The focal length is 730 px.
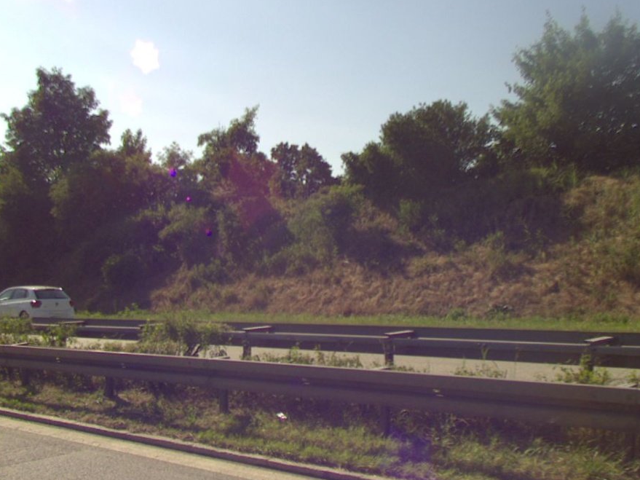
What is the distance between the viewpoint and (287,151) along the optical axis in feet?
137

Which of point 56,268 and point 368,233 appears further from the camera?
point 56,268

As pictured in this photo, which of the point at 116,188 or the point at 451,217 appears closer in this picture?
the point at 451,217

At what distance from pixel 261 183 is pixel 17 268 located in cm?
1736

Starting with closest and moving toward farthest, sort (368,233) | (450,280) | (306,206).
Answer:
1. (450,280)
2. (368,233)
3. (306,206)

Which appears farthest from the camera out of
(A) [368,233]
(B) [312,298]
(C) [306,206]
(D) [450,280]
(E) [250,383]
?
(C) [306,206]

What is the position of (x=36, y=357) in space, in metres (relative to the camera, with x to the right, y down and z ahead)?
(-3.72, 1.50, 9.11)

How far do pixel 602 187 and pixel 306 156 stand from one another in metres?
16.3

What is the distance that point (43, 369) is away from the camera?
9071 mm

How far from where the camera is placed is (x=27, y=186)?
46535 millimetres

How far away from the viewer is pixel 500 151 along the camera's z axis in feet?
113

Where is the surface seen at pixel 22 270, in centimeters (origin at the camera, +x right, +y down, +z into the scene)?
(-1905, 185, 4478)

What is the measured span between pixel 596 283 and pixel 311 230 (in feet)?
46.4

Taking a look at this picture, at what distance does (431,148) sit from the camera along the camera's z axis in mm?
32491

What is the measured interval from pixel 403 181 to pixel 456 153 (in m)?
2.60

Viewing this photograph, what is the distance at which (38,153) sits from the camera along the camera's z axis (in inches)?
1956

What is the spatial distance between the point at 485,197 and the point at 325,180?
39.3 ft

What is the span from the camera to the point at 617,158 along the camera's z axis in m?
31.0

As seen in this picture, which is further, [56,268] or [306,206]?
[56,268]

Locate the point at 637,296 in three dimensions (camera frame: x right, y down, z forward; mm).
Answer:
(9546, 1694, 23158)

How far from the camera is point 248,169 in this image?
4175cm

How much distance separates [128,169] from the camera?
4391cm

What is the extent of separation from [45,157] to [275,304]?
31.7 metres
